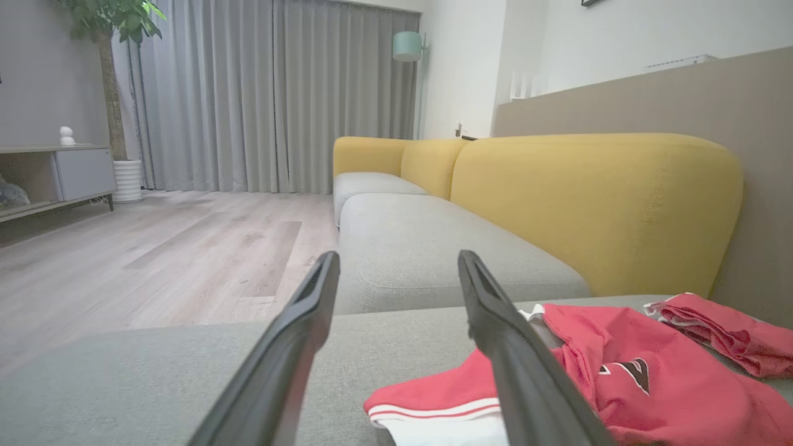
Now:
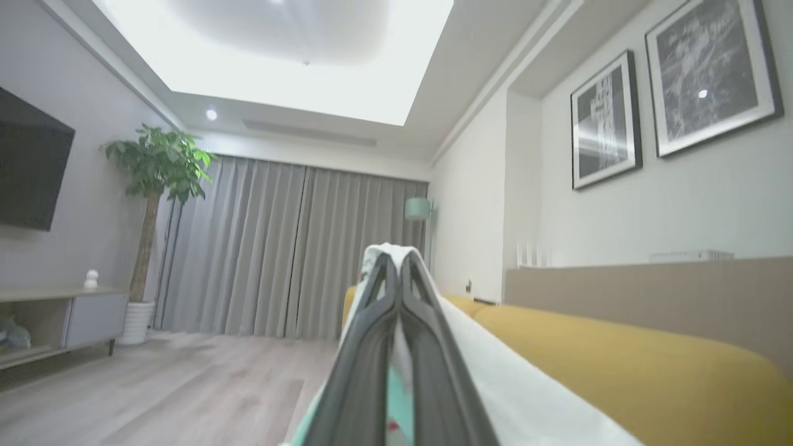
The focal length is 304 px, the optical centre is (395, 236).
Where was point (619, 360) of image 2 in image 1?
[589, 156]
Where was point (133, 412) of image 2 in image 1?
[147, 247]
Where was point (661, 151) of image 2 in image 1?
out of view
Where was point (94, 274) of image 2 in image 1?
[68, 130]
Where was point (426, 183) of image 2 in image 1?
[418, 14]
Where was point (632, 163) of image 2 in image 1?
out of view
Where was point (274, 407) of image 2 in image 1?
[276, 239]
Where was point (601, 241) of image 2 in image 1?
[601, 65]
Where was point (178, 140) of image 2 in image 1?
out of view
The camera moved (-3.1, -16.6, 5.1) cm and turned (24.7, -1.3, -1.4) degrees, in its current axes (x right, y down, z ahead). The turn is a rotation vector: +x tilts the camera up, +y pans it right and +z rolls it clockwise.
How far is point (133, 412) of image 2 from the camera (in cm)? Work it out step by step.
In image 1: (147, 247)
Lens distortion: too large to triangulate
Depth by eye ≈ 140.1 cm
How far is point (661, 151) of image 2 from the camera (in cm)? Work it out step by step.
In image 1: out of view, so can't triangulate
Depth by eye ≈ 121.1 cm
